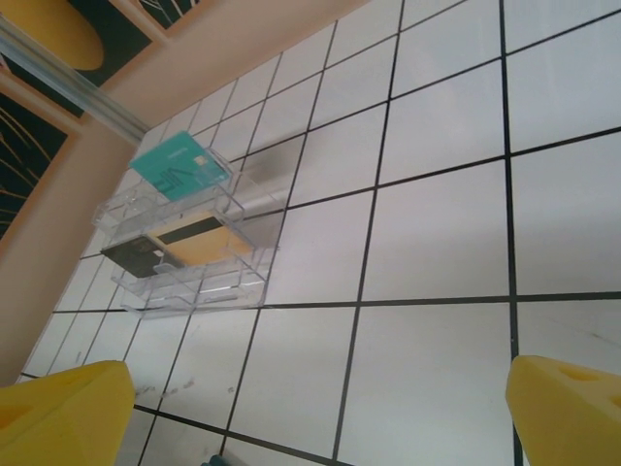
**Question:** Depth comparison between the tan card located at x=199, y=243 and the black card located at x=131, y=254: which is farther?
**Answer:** The black card

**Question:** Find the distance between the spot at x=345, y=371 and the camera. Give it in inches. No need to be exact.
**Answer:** About 10 inches

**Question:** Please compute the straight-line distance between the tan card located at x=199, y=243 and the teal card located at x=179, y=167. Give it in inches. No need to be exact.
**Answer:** About 3 inches

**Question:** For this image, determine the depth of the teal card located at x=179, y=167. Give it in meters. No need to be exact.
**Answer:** About 0.33 meters

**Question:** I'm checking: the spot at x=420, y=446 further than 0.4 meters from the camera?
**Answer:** No

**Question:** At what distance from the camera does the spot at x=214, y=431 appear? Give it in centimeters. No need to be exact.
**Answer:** About 30 centimeters

